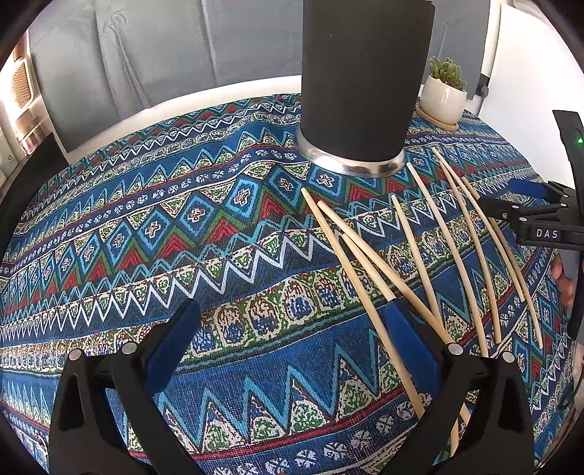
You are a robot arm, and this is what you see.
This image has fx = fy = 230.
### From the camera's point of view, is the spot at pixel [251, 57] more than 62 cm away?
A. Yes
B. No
B

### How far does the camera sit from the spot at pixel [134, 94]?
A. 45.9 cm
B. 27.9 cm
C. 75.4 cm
B

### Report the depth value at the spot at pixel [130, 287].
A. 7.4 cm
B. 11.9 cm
B

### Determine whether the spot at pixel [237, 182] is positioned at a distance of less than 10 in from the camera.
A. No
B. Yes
B

